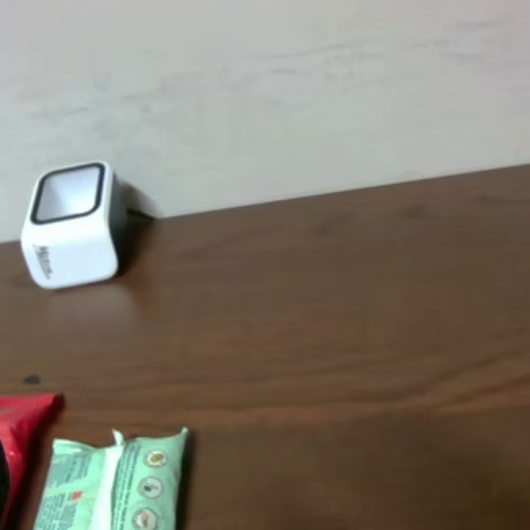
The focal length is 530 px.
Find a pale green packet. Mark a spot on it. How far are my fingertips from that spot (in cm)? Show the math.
Where the fingertips would meet: pixel (264, 476), depth ≈ 9.5 cm
Pale green packet: pixel (104, 521), depth ≈ 25.3 cm
Ahead = object depth − fingertip depth = 25.3 − 9.5 = 15.8 cm
Right of the fingertips ≈ -7.7 cm
Down from the fingertips ≈ 8.0 cm
Straight-line distance = √(ahead² + right² + down²) = √(15.8² + (-7.7)² + 8.0²) = 19.3 cm
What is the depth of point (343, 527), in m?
0.258
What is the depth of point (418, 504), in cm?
26.1
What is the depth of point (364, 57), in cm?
53.5
